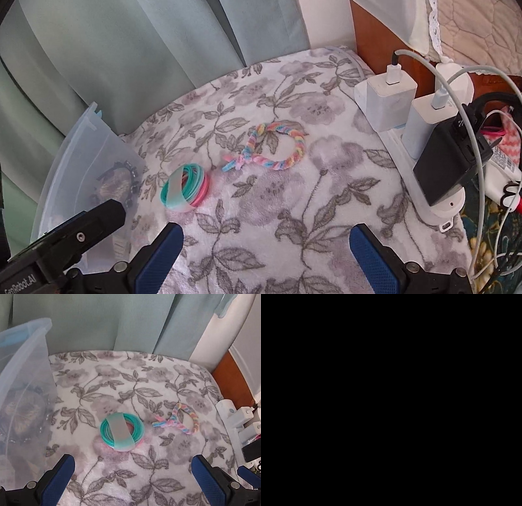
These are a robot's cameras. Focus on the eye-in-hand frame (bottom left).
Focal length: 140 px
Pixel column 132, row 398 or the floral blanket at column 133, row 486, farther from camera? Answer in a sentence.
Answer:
In terms of distance to the camera, between pixel column 132, row 398 and the floral blanket at column 133, row 486 the larger belongs to pixel column 132, row 398.
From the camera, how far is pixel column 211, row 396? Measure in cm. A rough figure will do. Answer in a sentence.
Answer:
Looking through the camera, pixel column 211, row 396 is about 34cm away.
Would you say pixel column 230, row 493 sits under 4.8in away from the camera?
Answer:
Yep.
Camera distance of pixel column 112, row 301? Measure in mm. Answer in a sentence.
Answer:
The camera is separated from pixel column 112, row 301 by 249mm.
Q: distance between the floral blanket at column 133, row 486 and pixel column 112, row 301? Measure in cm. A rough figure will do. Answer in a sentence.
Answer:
The real-world distance between the floral blanket at column 133, row 486 and pixel column 112, row 301 is approximately 36cm.
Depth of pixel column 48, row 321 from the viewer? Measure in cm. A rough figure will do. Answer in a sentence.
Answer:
Along the camera's viewing axis, pixel column 48, row 321 is 16cm out.
